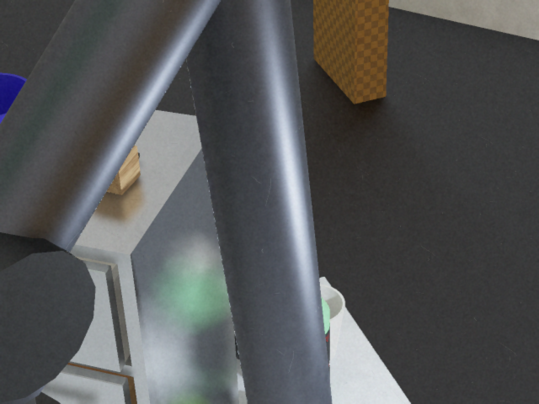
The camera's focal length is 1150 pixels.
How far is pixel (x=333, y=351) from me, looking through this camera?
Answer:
1.49 meters
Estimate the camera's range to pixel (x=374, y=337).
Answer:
2.53 meters
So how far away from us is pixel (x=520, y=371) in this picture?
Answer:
2.43 meters
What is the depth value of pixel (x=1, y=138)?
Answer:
0.67 meters
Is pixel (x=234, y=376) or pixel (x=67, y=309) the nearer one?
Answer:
pixel (x=67, y=309)
